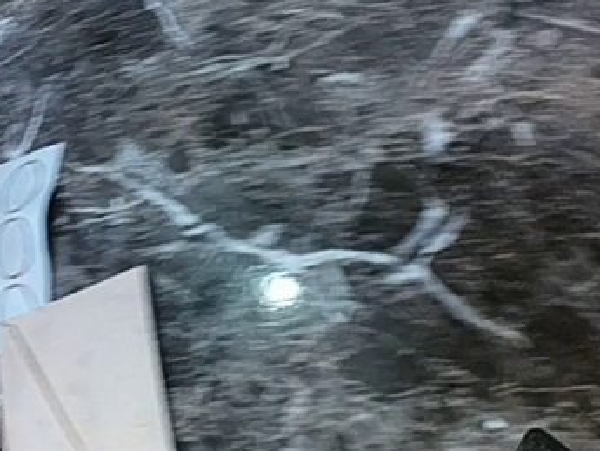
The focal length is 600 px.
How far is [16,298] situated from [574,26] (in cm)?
28.4

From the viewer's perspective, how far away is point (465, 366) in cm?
18.4

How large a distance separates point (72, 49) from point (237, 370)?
0.695ft

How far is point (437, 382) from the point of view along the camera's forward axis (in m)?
0.187

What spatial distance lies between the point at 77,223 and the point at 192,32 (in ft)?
0.360

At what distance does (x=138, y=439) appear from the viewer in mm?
234

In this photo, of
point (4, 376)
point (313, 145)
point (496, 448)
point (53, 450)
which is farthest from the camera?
point (4, 376)

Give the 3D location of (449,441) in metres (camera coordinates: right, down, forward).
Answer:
(0.048, 0.070, 0.180)

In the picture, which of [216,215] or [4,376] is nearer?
[216,215]

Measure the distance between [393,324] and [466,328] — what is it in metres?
0.025

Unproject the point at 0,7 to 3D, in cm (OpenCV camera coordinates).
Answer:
(-21.7, -15.5, 37.4)

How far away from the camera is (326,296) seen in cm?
21.2

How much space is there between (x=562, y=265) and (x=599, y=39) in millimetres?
80

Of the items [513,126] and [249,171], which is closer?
[513,126]

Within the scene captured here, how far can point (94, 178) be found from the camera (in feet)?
0.920

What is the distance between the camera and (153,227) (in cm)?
25.6

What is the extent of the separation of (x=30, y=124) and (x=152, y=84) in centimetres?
9.5

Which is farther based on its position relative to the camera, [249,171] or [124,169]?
[124,169]

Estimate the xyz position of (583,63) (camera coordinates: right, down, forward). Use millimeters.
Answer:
(99, -54, 186)

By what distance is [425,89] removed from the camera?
0.693 ft

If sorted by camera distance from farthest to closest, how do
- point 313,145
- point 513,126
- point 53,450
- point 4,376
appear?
1. point 4,376
2. point 53,450
3. point 313,145
4. point 513,126

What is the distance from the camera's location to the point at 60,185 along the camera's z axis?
11.48 inches

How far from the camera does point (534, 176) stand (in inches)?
7.36
